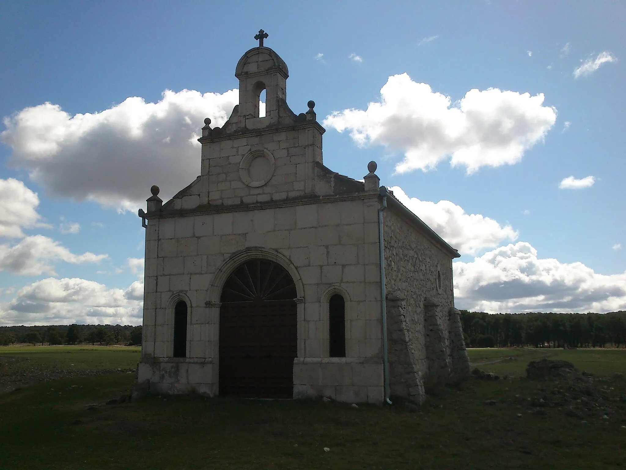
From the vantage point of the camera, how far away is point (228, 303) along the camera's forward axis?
15.1 metres

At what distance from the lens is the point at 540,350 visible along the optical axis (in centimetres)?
5175

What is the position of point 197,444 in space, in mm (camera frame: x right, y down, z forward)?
(-2107, 3806, 9648)

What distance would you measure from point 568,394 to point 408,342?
14.9 ft

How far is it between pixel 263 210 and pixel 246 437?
657 centimetres

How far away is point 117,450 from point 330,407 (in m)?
4.90

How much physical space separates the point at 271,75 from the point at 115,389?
1140 centimetres

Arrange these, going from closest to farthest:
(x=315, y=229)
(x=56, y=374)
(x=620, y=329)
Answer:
(x=315, y=229)
(x=56, y=374)
(x=620, y=329)

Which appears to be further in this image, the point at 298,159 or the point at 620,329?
the point at 620,329

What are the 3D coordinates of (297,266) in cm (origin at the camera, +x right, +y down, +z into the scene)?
(-42, 84, 1416)

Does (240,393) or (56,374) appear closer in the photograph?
(240,393)

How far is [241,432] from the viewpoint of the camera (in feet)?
34.5

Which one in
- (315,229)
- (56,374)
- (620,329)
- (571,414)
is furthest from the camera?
(620,329)

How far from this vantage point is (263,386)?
46.6 feet

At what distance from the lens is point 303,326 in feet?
45.3

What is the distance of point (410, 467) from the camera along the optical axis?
26.9ft

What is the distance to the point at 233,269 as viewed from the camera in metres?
15.1

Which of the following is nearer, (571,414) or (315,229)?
(571,414)

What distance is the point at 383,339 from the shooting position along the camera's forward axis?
13047 millimetres

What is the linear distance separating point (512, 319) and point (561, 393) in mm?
63065

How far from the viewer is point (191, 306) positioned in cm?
1520

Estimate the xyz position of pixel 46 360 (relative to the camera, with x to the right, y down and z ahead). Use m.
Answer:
(-18.43, 8.70, 36.75)

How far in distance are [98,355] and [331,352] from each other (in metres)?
39.0
